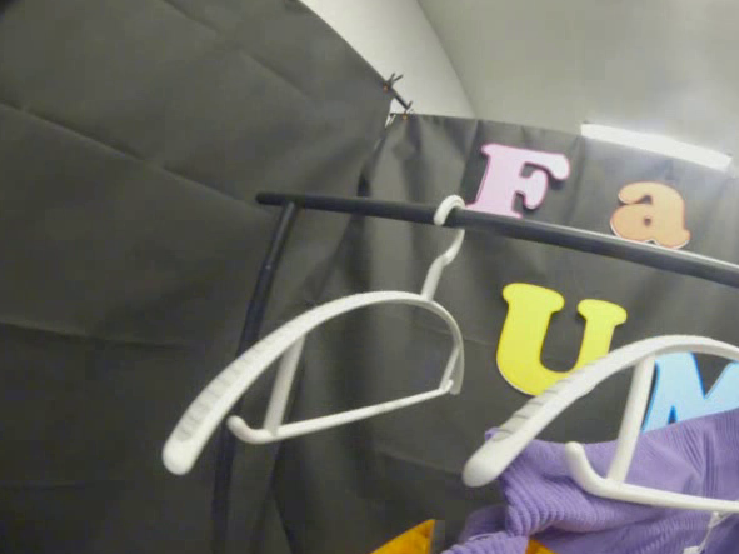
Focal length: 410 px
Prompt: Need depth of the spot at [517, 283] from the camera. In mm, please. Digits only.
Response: 1023

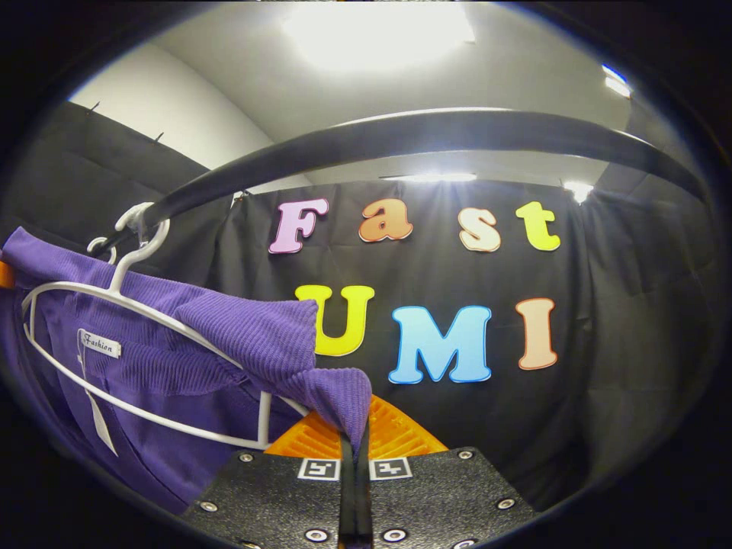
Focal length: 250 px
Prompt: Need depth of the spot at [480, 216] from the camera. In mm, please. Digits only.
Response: 982

